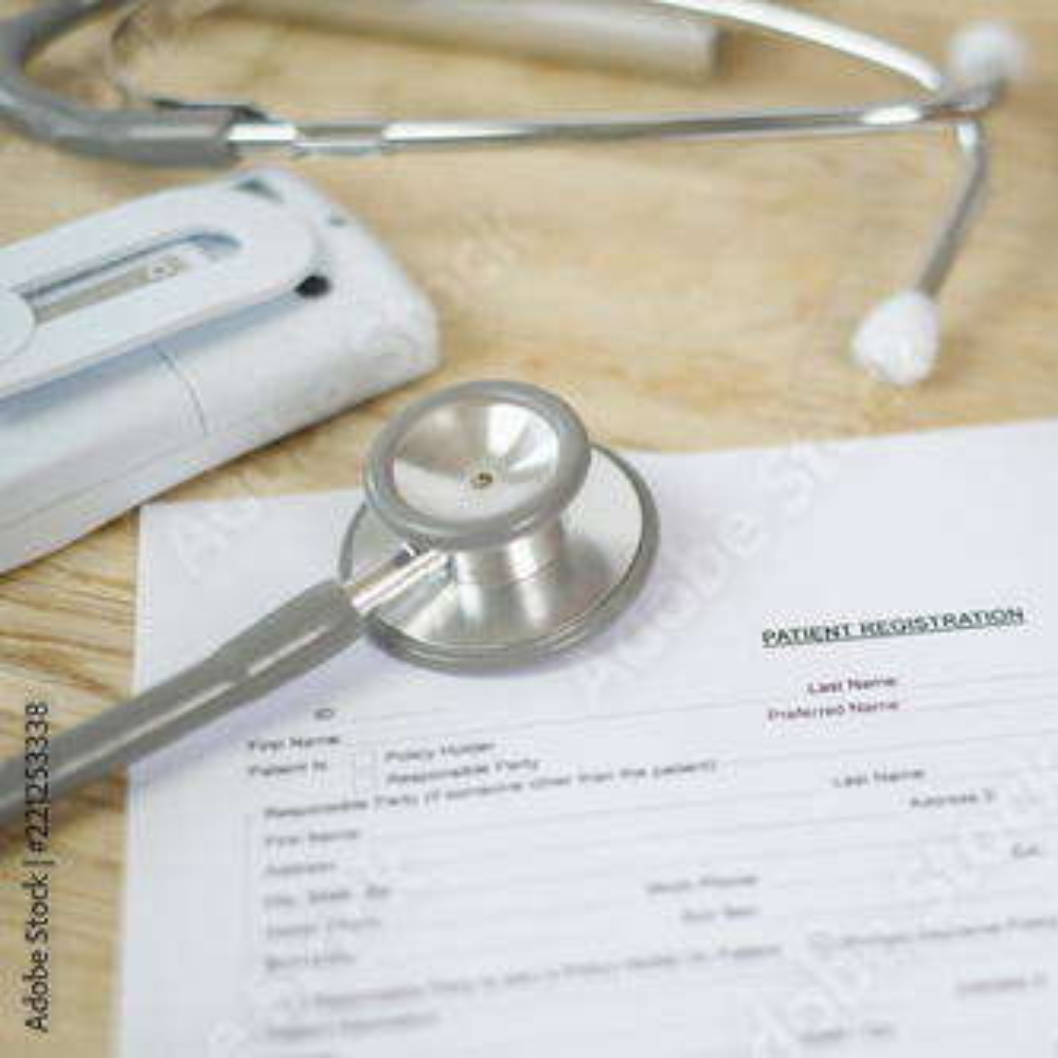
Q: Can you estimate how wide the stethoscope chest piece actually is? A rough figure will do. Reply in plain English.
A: Something like 0.05 m.
